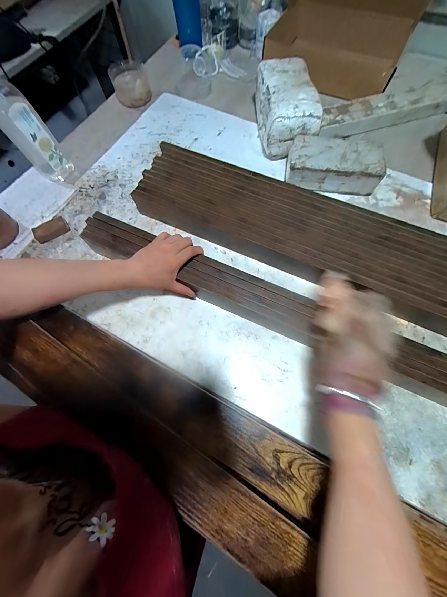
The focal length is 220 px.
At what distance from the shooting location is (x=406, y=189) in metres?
0.543

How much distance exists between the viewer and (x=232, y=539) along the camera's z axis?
9.42 inches

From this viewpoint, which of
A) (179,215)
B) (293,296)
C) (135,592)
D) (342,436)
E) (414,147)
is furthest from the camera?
(414,147)

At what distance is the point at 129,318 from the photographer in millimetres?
439

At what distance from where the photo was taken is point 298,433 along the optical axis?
35.7 cm

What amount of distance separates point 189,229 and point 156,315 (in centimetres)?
20.8

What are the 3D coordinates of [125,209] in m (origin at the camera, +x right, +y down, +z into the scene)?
(-0.242, -0.219, 0.540)

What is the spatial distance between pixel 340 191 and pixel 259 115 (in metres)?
0.295

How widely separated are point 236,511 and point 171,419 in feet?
0.405

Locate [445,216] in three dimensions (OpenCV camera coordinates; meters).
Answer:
(0.505, -0.187, 0.496)

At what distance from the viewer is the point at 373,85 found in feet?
2.419

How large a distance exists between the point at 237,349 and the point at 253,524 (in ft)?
0.757

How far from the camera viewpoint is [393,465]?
351mm

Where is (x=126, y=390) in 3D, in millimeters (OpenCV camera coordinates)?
(-133, 125, 299)

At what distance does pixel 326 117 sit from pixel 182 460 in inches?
31.75

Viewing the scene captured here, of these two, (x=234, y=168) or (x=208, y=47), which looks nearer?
(x=234, y=168)

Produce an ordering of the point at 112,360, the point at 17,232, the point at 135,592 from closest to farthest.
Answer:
the point at 135,592 → the point at 112,360 → the point at 17,232

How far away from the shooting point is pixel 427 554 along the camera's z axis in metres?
0.246

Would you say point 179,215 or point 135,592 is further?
point 179,215

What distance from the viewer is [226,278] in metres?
0.394

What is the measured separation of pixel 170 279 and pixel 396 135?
74.9 centimetres

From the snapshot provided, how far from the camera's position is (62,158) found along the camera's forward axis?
0.557m
